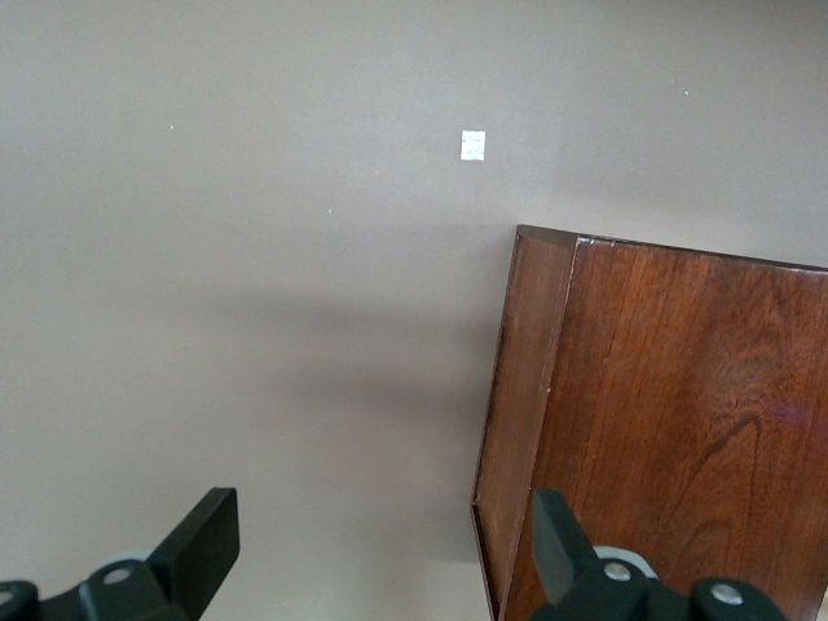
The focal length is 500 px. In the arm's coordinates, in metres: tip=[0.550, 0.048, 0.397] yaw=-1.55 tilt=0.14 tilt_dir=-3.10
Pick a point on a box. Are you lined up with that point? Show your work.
Box: at (673, 427)
Where the gripper would land: (407, 288)
Error right in the image ≈ 0.199 m
Error up in the image ≈ -0.071 m
Image right, in the arm's axes = (cos(yaw), sin(yaw)) = (cos(-1.55), sin(-1.55)) = (0.021, -1.000)
Image up, in the arm's axes = (-sin(yaw), cos(yaw)) = (1.000, 0.021)
Move = error right · image right + error up · image up = 0.199 · (0.021, -1.000) + (-0.071) · (1.000, 0.021) = (-0.067, -0.200) m
Goal = tip + move = (0.550, 0.048) + (-0.067, -0.200) = (0.483, -0.152) m
Length of the move = √((-0.067)² + (-0.200)²) = 0.211 m
Lined up (within 0.02 m)? 0.211 ≥ 0.02, so no
